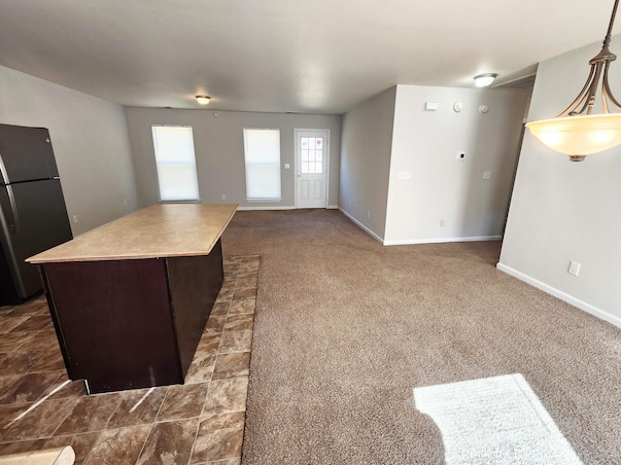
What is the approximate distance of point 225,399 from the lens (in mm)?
1579

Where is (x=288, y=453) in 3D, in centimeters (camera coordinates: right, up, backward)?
(-10, -106, -130)

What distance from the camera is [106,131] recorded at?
16.2 ft

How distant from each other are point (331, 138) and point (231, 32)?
182 inches

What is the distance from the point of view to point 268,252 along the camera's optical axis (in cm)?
393

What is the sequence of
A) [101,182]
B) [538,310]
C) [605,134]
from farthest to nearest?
[101,182] → [538,310] → [605,134]

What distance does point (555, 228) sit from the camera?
2.70m

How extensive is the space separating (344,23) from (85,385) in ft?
9.84

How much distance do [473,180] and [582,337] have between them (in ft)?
8.73

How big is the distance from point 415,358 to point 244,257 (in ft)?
8.30

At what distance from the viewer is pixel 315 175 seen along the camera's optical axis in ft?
22.3

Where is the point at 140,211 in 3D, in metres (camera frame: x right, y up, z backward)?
(-1.62, 0.21, -2.53)

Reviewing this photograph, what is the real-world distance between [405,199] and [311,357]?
2.99 meters

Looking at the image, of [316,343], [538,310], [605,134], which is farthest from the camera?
[538,310]

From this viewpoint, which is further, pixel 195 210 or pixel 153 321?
pixel 195 210

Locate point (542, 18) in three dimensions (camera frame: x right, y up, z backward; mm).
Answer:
(1670, 1551, -1878)

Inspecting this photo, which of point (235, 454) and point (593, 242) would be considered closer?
point (235, 454)

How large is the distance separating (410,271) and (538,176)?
66.4 inches

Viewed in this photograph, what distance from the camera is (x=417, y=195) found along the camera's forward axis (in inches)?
162

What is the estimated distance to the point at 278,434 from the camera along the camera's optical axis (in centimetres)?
138

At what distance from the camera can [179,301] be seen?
5.43ft

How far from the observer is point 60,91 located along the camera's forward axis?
12.4ft
